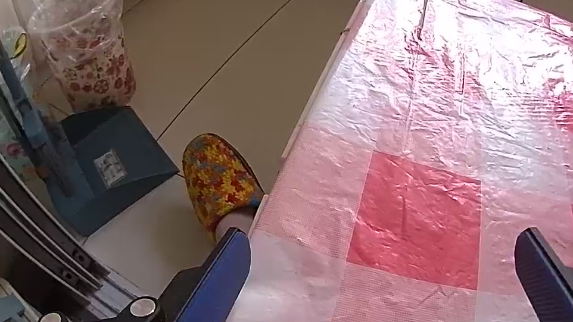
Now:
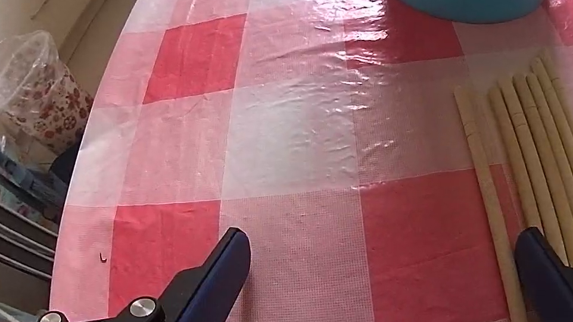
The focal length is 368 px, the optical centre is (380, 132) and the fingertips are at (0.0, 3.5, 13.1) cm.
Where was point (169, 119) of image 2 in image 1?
[392, 304]
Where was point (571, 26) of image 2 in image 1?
out of view
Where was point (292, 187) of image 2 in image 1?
out of view
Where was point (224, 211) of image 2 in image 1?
out of view
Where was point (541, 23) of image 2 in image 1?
out of view
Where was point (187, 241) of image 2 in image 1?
out of view
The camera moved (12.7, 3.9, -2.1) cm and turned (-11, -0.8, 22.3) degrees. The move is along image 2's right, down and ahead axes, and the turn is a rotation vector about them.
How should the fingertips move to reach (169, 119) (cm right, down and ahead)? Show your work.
Match in image 1: (392, 304)
Lens distortion: too large to triangulate
Depth ≈ 15.7 cm
Right of the camera ≈ -10.2 cm
Down from the camera ≈ -0.6 cm
From the fingertips = (right, down, depth) - fingertips = (-10.2, -0.6, 15.7) - (0.0, 3.5, 13.1) = (-10.2, -4.1, 2.6) cm
Between the fingers? no
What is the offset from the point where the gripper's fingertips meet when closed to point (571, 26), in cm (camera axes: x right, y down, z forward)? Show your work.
Match in image 1: out of view, so can't triangulate
Depth ≈ 17.5 cm
Right of the camera ≈ 10.4 cm
Down from the camera ≈ -5.8 cm
From the fingertips = (right, down, depth) - fingertips = (10.4, -5.8, 17.5) - (0.0, 3.5, 13.1) = (10.4, -9.3, 4.4) cm
Between the fingers? no
